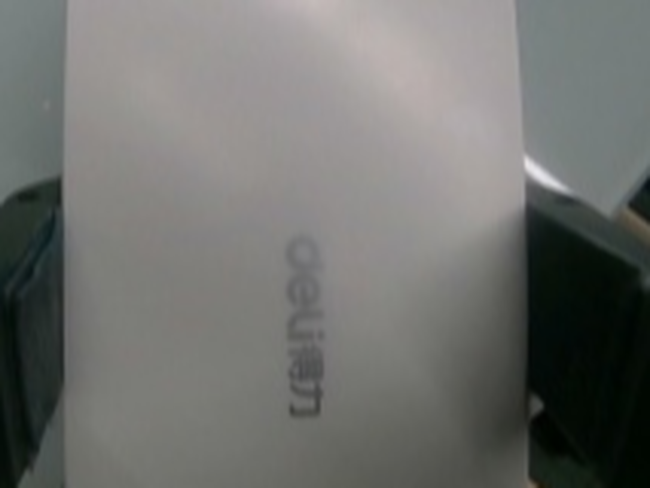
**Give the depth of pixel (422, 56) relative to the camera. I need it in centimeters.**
about 9.0 cm

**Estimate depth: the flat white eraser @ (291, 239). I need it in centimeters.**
about 8.8 cm

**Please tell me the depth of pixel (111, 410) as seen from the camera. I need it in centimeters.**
about 8.6 cm

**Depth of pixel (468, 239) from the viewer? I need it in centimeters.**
about 9.2 cm

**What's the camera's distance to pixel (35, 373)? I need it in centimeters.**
about 7.4 cm

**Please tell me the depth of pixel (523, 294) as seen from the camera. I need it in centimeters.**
about 9.4 cm

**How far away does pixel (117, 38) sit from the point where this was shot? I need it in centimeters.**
about 8.5 cm

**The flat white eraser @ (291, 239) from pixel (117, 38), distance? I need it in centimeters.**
about 3.6 cm

